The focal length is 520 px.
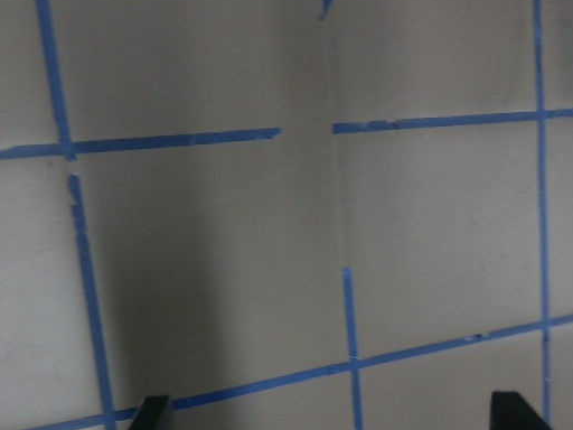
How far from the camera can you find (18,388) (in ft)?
1.441

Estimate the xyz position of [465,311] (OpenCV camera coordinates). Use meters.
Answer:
(0.197, 0.107, 0.569)

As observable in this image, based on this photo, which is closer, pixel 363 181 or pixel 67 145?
pixel 67 145

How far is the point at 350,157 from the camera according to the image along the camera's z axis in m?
0.505

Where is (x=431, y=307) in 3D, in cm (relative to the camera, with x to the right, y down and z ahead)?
(15.6, 9.9, 55.5)

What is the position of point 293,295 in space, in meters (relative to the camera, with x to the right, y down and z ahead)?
(0.007, 0.078, 0.505)

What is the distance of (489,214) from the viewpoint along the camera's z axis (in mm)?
564

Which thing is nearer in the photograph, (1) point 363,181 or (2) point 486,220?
(1) point 363,181

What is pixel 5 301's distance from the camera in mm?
428

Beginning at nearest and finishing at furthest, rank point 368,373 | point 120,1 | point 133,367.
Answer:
point 120,1
point 133,367
point 368,373

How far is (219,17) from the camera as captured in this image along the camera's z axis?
1.482ft

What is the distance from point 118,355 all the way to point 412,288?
29.8cm

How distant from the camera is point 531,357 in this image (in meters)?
0.606

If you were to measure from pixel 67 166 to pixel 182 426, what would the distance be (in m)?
0.259

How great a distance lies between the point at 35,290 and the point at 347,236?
11.24 inches

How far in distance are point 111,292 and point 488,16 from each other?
46.0cm

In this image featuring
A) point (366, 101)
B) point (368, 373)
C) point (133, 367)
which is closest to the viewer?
point (133, 367)

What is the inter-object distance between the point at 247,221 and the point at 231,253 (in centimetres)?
3.4

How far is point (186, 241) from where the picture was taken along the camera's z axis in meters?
0.467

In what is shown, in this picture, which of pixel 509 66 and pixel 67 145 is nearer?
pixel 67 145

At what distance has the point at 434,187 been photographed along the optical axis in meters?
0.539

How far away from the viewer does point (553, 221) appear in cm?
59.2

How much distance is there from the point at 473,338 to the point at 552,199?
0.596ft
